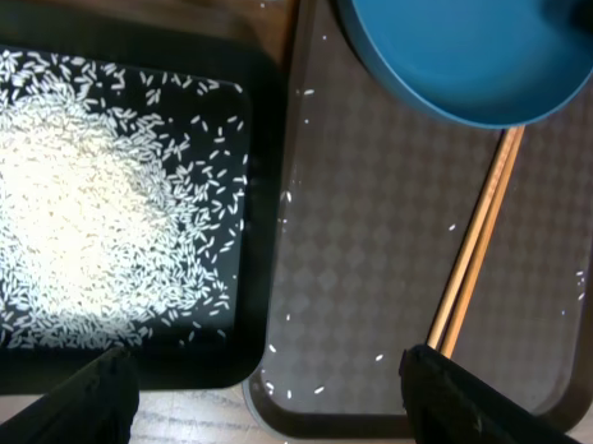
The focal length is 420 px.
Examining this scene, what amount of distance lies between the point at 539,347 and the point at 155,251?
31.1cm

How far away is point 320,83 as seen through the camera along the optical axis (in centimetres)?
27.2

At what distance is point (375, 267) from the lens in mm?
293

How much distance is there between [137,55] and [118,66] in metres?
0.015

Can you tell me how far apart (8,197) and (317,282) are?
0.625ft

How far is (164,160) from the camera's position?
0.241 meters

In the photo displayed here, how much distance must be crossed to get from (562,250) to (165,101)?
327mm

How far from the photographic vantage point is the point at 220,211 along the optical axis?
25.5 cm

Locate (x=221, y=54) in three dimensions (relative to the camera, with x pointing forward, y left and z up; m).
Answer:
(0.224, 0.041, 0.092)

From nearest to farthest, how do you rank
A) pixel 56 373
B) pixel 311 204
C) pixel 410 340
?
1. pixel 56 373
2. pixel 311 204
3. pixel 410 340

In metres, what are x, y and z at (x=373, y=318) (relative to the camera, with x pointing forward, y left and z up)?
(0.295, -0.053, -0.067)

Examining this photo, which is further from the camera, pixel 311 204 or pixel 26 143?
pixel 311 204

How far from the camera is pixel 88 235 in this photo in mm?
229

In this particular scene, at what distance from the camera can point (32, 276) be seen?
0.220 metres

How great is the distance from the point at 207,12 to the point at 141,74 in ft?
0.187

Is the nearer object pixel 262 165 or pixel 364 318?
pixel 262 165

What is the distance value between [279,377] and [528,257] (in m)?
0.218

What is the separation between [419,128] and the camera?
0.299m

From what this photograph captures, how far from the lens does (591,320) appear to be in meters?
0.358

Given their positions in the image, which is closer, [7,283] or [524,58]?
[7,283]

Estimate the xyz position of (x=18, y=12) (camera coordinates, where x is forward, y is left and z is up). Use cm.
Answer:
(18.6, 13.3, 10.0)

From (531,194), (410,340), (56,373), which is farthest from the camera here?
(531,194)

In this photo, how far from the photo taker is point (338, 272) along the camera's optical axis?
0.284 meters
